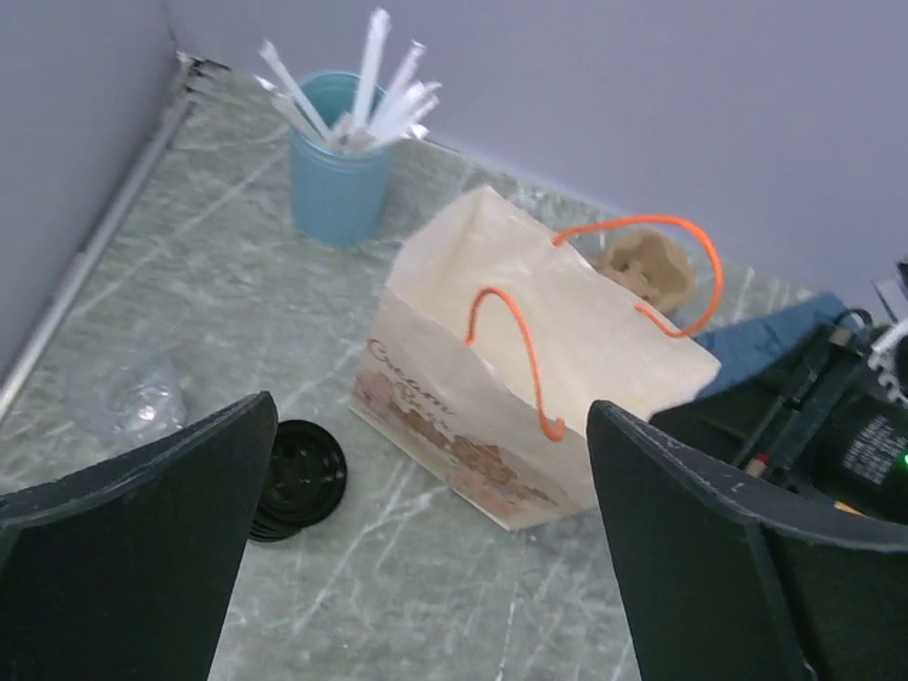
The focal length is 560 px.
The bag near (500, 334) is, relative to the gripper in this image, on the right.
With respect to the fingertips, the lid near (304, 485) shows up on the left side of the frame.
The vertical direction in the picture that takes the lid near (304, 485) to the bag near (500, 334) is up.
